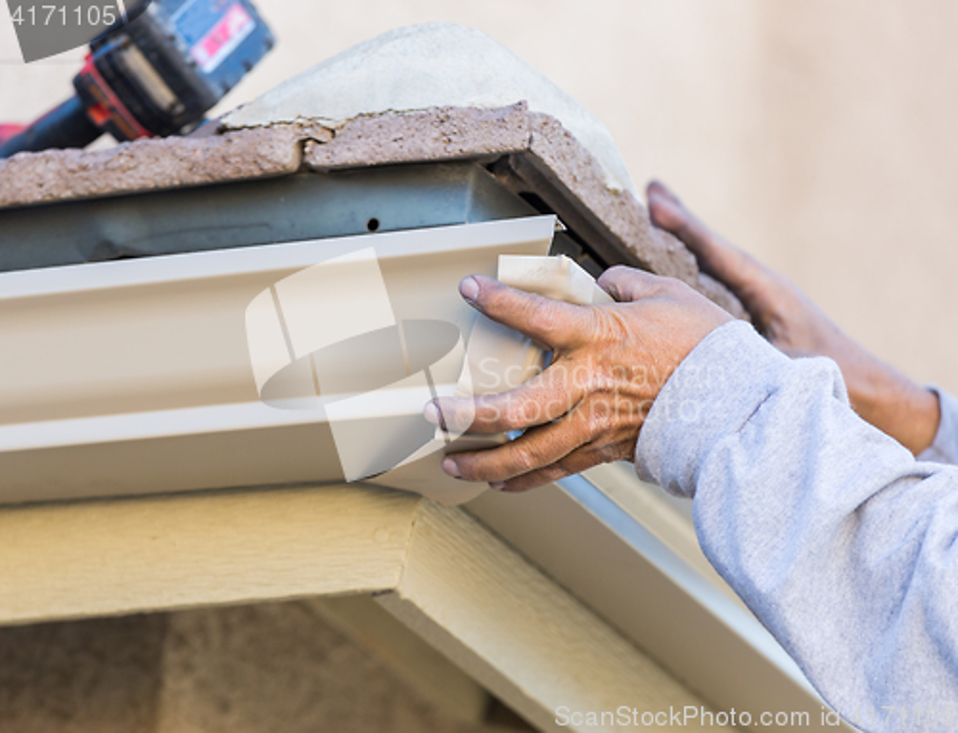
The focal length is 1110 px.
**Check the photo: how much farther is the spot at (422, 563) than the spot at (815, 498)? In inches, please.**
4.5

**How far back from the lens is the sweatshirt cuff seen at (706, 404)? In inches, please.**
23.8

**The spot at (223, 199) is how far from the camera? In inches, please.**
24.3

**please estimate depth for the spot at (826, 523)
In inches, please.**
22.1

